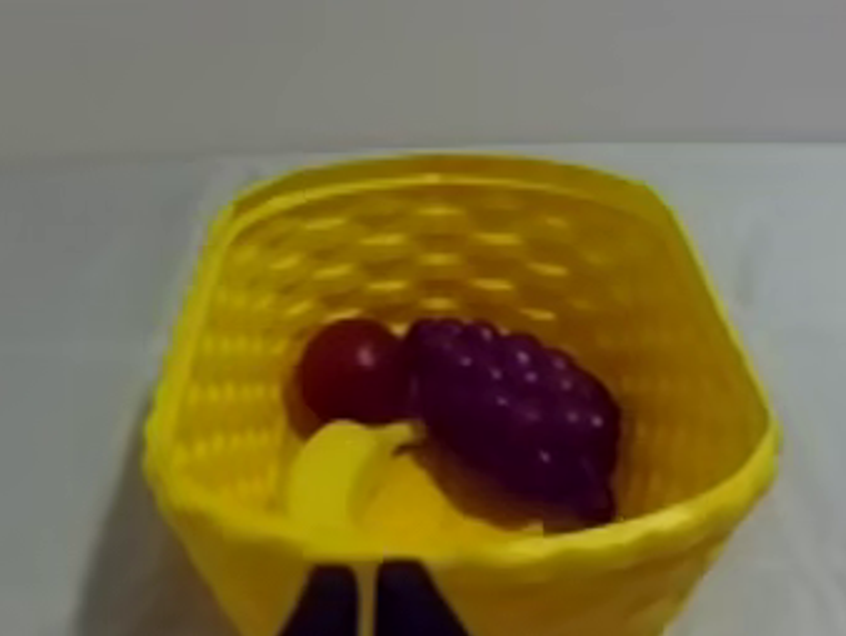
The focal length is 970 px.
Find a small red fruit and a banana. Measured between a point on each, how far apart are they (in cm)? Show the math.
Small red fruit: pixel (349, 369), depth ≈ 40.7 cm
Banana: pixel (354, 482), depth ≈ 37.2 cm
Gap in the image plane ≈ 4.3 cm
Depth gap = 40.7 − 37.2 = 3.5 cm
Distance = √(gap in the image plane² + depth gap²) = √(4.3² + 3.5²) = 5.5 cm
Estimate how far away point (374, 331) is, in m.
0.418
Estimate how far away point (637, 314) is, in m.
0.378
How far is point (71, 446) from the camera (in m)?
0.445
